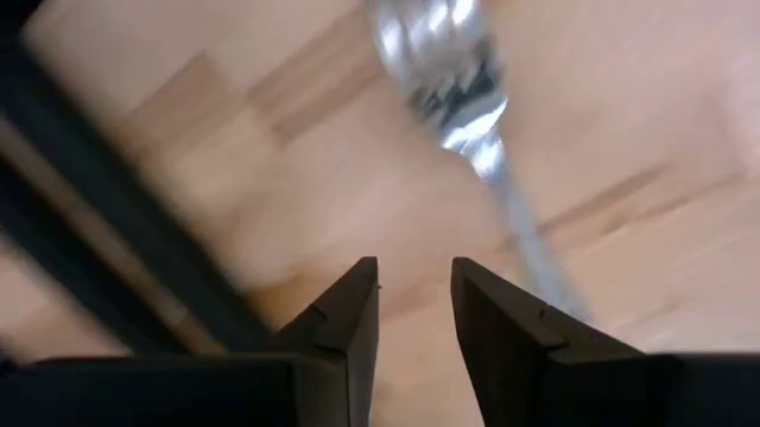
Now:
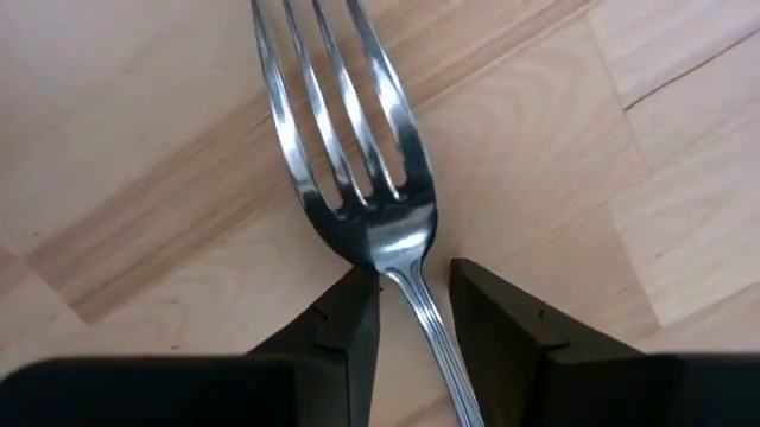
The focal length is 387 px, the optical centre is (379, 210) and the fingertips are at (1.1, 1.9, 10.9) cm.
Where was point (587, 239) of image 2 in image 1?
[675, 94]
